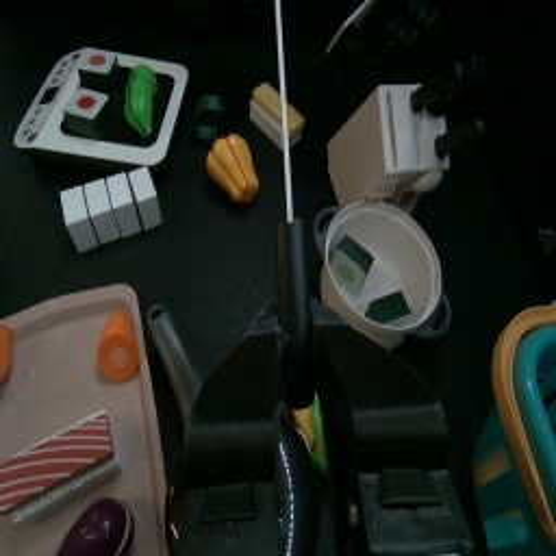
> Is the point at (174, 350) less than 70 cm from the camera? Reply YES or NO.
YES.
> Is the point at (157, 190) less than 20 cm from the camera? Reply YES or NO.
NO.
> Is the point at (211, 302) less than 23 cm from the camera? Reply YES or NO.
NO.
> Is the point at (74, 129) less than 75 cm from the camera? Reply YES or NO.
YES.
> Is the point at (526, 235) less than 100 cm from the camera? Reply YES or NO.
YES.
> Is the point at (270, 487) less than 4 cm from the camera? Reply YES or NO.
NO.
